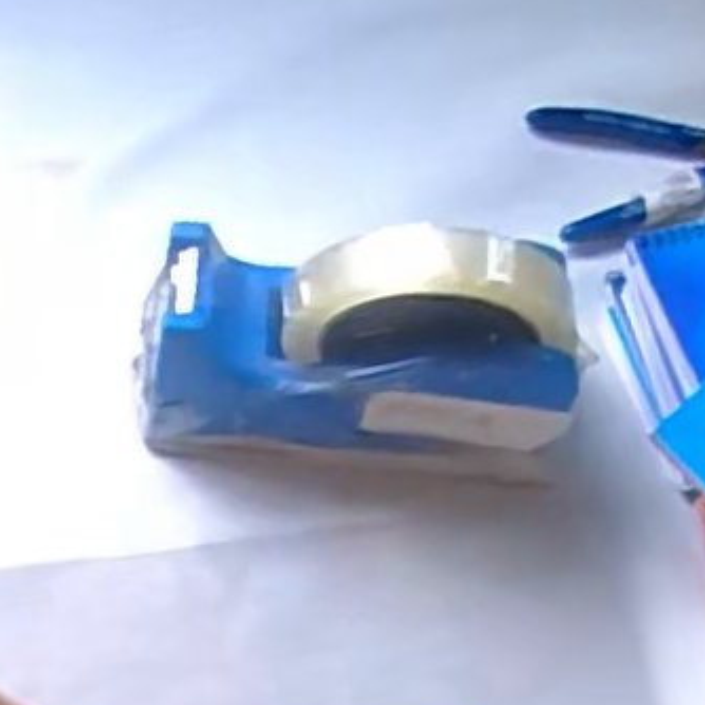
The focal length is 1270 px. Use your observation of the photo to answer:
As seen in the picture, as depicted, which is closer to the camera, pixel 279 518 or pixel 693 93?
pixel 279 518

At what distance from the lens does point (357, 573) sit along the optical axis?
49.1cm

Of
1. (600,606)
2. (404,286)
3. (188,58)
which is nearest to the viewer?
(404,286)

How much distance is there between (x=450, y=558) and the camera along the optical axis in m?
0.49

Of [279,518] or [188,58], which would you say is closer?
[279,518]

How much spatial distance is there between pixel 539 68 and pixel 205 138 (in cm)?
16.6

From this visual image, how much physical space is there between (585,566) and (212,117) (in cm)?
24.8

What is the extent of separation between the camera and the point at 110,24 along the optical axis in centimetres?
59.9

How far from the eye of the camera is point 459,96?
23.16 inches

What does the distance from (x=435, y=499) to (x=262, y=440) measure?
70mm

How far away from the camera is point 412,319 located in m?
0.46

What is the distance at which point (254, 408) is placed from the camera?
0.47 metres

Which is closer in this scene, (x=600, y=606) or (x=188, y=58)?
(x=600, y=606)

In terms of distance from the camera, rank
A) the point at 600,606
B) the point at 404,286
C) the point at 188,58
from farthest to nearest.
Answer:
the point at 188,58 > the point at 600,606 > the point at 404,286

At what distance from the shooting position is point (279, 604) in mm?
484

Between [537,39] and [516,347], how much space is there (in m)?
0.22

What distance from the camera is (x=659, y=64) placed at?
1.978 ft

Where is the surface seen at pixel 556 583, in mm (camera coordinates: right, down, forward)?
(75, 84, 492)

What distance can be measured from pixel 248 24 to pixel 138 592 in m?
0.27

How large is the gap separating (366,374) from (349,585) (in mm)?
83

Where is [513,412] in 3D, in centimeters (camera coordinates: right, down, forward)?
(5.8, 2.1, 46.9)

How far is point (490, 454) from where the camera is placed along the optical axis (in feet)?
1.66

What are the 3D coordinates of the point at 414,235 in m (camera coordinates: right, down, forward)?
(0.021, -0.039, 0.418)
